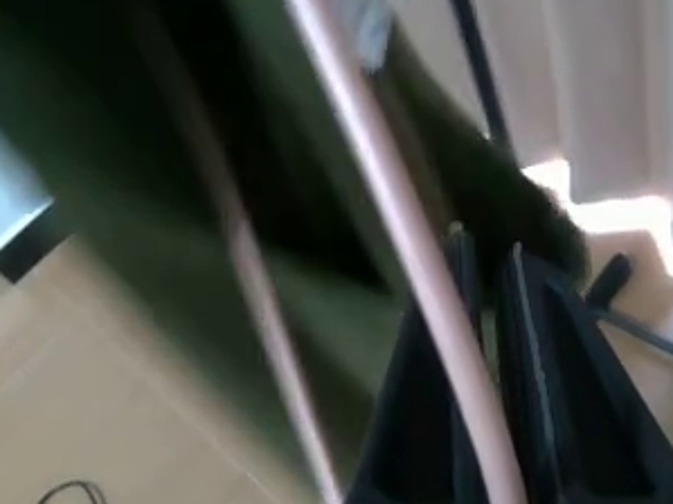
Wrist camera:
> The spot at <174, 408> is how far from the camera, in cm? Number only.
145.9
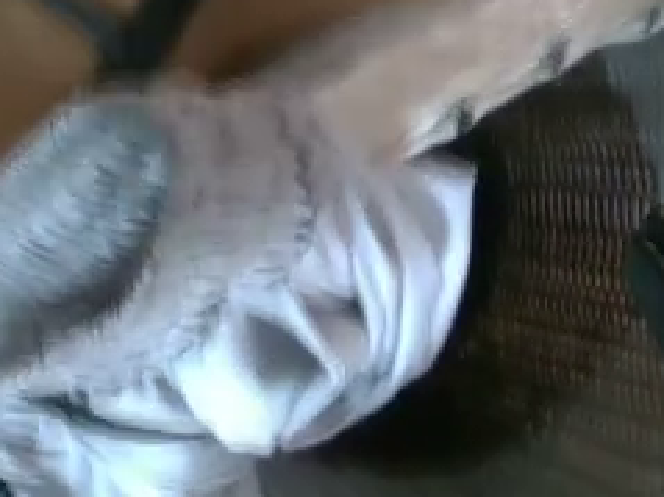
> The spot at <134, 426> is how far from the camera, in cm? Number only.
26.9
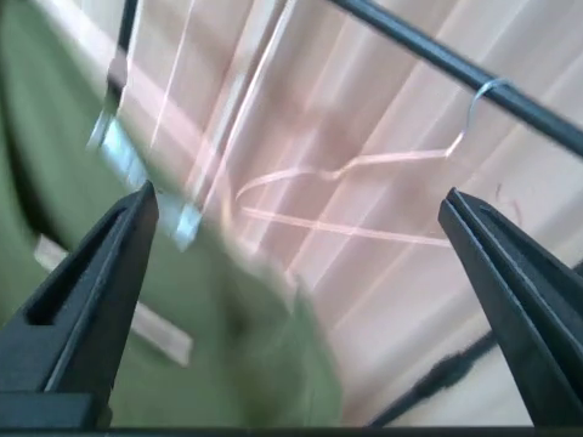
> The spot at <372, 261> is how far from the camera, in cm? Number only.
76.8
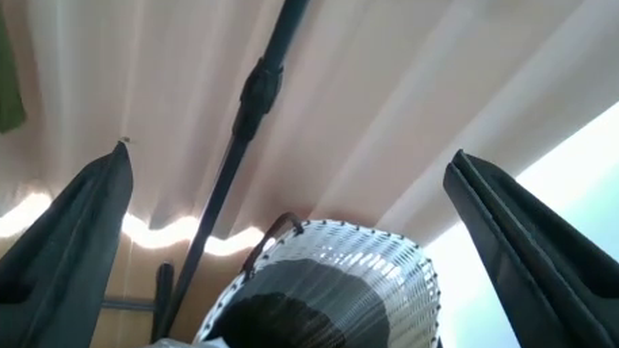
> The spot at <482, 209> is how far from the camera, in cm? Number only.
14.3
